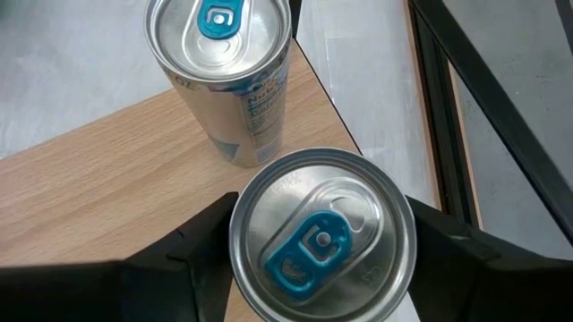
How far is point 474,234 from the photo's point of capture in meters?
0.070

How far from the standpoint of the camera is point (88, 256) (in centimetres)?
20.5

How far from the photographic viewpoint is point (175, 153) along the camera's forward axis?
0.225m

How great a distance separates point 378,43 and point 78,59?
311 mm

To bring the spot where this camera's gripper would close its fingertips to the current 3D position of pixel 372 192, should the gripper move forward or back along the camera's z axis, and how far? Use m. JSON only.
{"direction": "back", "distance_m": 0.024}

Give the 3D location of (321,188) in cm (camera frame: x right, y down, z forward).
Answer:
(1.1, 0.8, 8.5)

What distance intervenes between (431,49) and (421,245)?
28.0cm

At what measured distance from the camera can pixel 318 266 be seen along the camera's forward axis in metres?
0.078

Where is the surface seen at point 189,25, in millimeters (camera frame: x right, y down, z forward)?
(-35, -50, 106)

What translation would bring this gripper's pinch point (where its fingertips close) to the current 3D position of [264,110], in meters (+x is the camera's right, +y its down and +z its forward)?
(-0.019, -0.041, 0.021)

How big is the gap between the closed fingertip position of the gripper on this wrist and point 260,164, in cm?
11.6

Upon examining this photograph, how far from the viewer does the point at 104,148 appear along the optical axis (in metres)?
0.223

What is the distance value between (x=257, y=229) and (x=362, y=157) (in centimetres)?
3.8

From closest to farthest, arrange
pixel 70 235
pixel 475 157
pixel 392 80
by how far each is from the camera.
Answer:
1. pixel 70 235
2. pixel 475 157
3. pixel 392 80

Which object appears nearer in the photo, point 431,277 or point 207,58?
point 431,277

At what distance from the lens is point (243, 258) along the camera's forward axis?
80 mm

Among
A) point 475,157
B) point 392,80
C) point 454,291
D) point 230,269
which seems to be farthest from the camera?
point 392,80

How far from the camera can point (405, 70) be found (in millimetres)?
301

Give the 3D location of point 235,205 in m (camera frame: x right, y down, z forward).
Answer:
(-0.014, 0.013, 0.085)

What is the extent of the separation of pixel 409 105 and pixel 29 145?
369 mm

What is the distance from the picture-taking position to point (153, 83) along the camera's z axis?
28.8 centimetres

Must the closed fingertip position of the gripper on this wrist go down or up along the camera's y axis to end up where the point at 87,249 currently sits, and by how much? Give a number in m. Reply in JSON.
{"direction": "down", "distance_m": 0.046}

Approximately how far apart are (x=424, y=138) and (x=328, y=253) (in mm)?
243

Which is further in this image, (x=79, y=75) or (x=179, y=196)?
(x=79, y=75)

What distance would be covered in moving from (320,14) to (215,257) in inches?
12.12

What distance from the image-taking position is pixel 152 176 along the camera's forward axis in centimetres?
22.1

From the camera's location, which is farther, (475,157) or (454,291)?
(475,157)
